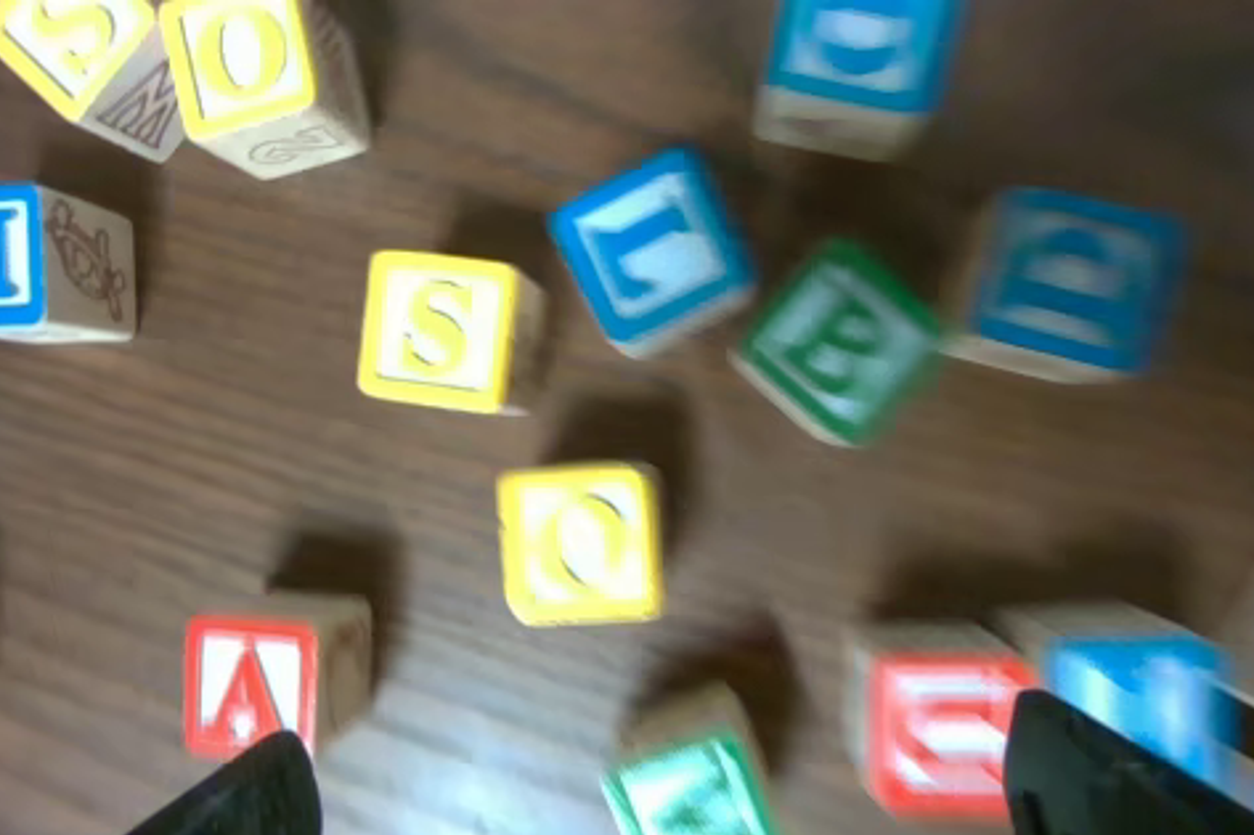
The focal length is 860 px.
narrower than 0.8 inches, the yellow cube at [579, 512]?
no

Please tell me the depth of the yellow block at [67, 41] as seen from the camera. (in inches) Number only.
7.0

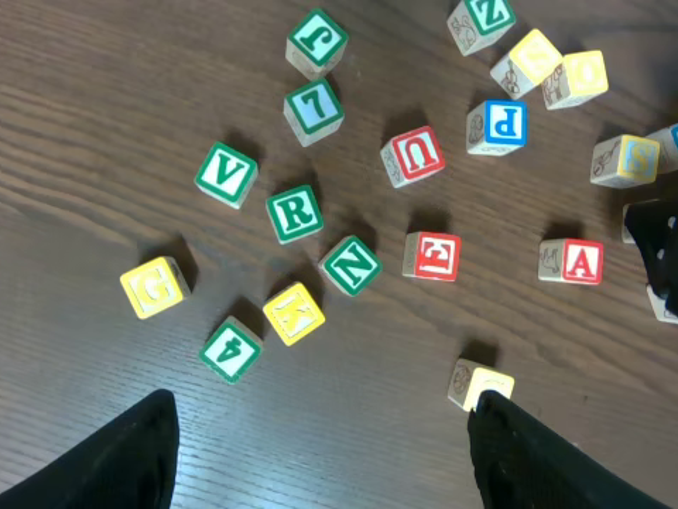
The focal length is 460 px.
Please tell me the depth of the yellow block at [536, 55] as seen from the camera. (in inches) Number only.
12.4

